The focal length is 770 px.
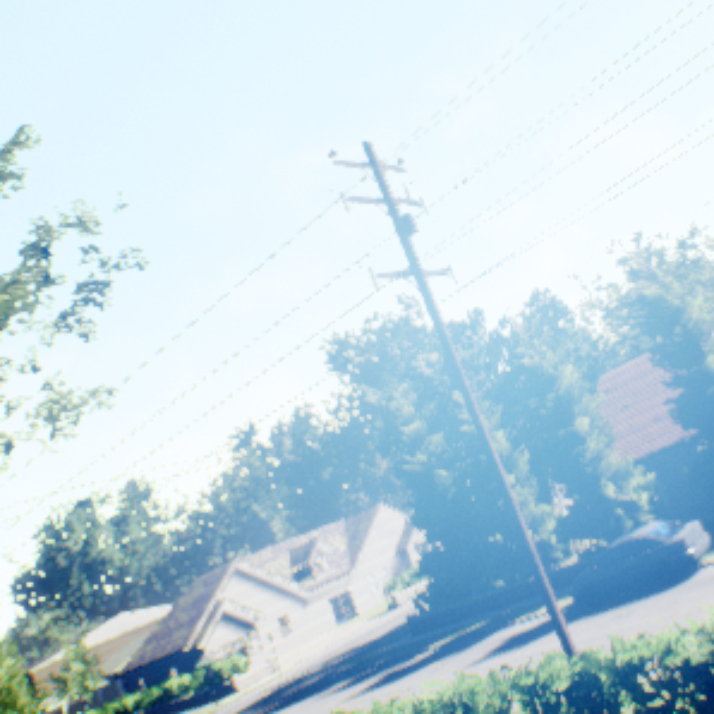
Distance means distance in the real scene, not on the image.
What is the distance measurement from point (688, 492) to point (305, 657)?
2990cm

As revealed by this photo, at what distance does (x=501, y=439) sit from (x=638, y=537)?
11304mm

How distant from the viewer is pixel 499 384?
40784 millimetres

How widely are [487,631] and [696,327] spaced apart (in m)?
13.8

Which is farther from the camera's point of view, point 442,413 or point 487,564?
point 442,413

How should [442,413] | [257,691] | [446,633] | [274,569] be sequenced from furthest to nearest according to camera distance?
[274,569] > [257,691] > [442,413] > [446,633]

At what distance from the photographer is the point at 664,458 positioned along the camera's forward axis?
31.5m

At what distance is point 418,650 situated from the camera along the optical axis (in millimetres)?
32957

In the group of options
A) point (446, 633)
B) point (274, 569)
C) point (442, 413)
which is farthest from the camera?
point (274, 569)

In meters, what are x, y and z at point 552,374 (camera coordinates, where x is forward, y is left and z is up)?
(31.73, -8.40, -0.71)

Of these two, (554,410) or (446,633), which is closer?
(554,410)

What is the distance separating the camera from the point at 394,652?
35.4m

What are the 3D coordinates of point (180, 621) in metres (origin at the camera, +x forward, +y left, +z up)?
(63.18, 11.88, -18.81)

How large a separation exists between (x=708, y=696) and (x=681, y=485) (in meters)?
22.6

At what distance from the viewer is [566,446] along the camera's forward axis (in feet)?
103

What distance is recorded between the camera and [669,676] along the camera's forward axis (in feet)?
34.8

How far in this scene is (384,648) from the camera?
126 ft

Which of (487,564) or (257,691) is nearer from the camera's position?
(487,564)

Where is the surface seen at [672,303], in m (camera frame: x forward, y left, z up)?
(27.36, -12.01, 2.00)

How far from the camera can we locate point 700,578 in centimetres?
2183

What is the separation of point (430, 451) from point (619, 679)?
89.4ft

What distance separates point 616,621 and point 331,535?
53.9 meters

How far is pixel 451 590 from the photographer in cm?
3657
